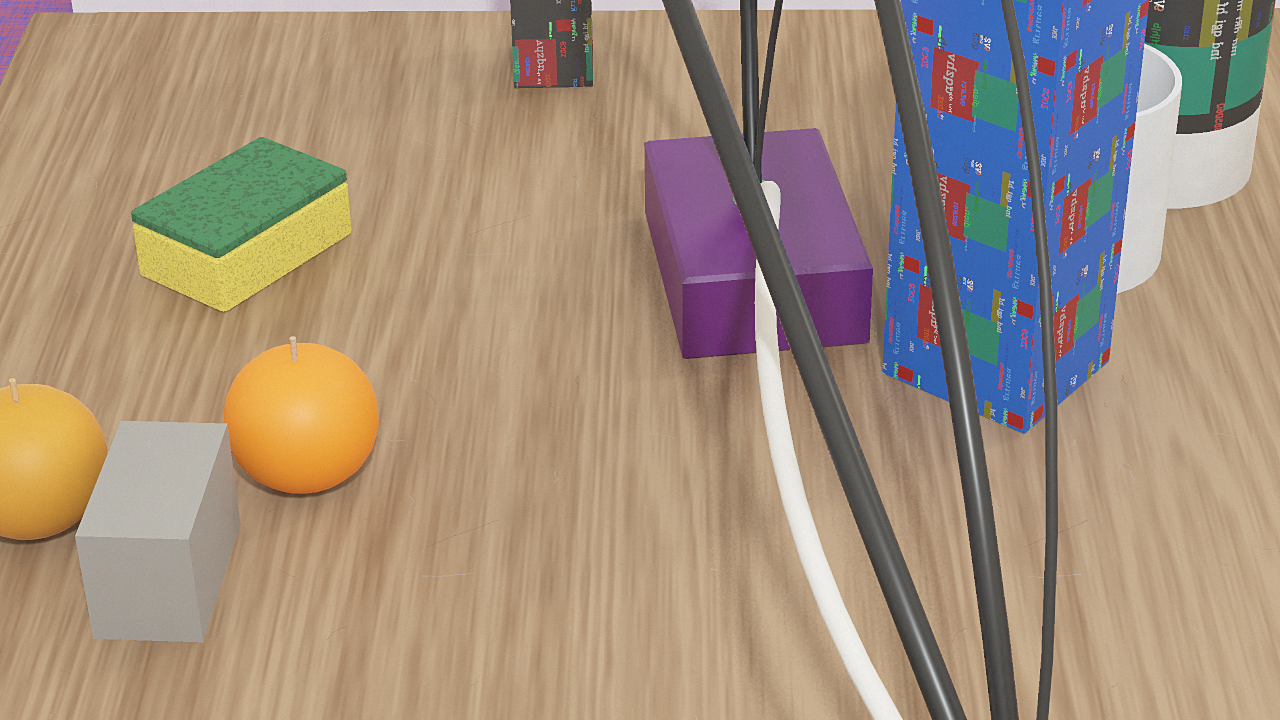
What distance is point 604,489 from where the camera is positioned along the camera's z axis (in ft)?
3.33

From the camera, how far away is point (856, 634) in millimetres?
720

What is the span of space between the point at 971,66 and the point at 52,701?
41.8 cm

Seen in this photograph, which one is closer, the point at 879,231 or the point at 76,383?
the point at 76,383

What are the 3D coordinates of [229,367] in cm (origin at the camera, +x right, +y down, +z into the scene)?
(-17.7, 0.3, 109.1)

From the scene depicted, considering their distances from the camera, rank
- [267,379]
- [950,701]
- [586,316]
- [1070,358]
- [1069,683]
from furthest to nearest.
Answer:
[586,316]
[1070,358]
[267,379]
[1069,683]
[950,701]

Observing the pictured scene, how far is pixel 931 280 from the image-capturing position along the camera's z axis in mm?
715

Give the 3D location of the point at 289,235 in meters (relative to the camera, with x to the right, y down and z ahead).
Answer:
(-0.158, -0.056, 1.142)

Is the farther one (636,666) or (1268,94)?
(1268,94)

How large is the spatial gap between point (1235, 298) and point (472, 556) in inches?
14.73

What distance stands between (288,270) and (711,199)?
19.6cm

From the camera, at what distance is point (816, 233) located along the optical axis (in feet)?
3.60

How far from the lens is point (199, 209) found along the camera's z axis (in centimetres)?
113.2

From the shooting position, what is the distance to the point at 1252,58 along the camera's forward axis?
3.801 feet

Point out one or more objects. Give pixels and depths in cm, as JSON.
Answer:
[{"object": "block", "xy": [159, 531], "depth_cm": 91.9}]

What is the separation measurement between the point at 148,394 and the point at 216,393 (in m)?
0.03

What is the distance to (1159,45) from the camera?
3.755 feet

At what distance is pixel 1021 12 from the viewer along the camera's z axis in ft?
3.10
